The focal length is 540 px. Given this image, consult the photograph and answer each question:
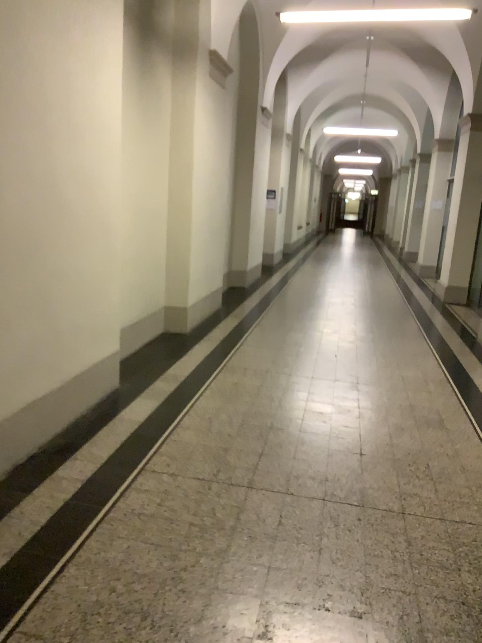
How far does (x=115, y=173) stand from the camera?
3918mm

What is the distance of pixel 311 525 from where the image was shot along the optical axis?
8.51 feet

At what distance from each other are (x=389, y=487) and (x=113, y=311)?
91.9 inches

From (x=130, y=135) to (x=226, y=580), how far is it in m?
3.68

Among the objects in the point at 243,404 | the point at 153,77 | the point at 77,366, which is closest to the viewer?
the point at 77,366

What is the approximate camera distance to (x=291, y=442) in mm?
3482

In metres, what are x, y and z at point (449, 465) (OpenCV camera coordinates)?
(1.28, 0.92, 3.28)

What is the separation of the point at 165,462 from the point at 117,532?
71 cm

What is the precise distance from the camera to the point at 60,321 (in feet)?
10.7

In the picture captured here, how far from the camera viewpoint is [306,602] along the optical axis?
2080mm

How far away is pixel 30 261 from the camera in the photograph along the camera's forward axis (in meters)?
2.87

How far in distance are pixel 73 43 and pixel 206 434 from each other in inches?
98.2

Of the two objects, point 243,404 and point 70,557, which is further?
point 243,404

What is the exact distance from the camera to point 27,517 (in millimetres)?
2486

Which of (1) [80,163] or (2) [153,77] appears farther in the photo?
(2) [153,77]

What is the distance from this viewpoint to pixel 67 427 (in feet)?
11.3

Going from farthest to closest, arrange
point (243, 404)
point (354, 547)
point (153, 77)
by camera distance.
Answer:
1. point (153, 77)
2. point (243, 404)
3. point (354, 547)

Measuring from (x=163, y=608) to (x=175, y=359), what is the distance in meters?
3.08

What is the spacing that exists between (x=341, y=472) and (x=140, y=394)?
68.4 inches

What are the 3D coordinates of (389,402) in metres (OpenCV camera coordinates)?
(1.19, 0.70, 4.28)

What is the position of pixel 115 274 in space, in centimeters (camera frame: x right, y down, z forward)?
(-98, -32, 424)

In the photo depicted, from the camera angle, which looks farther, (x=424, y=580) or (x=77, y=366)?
(x=77, y=366)

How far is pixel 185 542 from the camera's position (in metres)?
2.39
